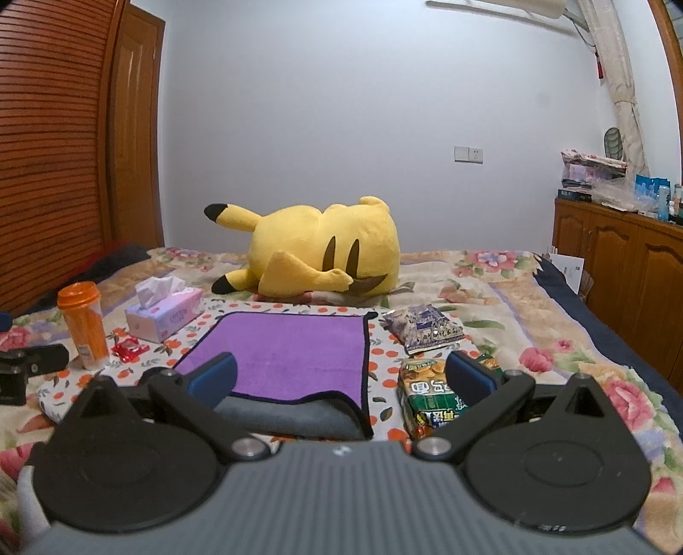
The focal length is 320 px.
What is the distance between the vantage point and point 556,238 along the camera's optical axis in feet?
5.21

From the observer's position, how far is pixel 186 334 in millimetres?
533

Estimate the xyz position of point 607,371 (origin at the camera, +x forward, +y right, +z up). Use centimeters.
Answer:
(39.5, 46.7, -16.1)

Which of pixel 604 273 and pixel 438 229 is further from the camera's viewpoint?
pixel 438 229

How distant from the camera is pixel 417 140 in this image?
1.59 meters

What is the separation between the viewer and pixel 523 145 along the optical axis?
149.6 cm

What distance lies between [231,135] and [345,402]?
72.03 inches

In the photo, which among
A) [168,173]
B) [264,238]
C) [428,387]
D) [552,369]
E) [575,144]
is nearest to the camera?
[428,387]

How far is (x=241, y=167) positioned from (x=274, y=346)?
1552 millimetres

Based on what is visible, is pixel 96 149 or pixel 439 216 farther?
pixel 439 216

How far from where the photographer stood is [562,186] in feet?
4.97

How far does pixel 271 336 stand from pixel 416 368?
10.63 inches

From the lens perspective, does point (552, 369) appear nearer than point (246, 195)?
Yes

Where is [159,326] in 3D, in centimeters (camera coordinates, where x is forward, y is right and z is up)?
(49.2, -32.6, -8.2)

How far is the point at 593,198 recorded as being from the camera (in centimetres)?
117.9

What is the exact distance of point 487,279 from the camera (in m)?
0.87

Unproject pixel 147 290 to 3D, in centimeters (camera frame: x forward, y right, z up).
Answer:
(48.8, -34.9, -1.8)

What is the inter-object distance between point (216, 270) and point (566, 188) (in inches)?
73.52

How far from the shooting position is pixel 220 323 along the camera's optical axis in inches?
22.65

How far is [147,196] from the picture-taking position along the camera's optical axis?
5.588ft

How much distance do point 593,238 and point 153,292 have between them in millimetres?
1735

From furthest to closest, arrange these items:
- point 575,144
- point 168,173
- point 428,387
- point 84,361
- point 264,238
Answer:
point 168,173
point 575,144
point 264,238
point 84,361
point 428,387

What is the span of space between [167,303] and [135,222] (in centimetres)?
150.8
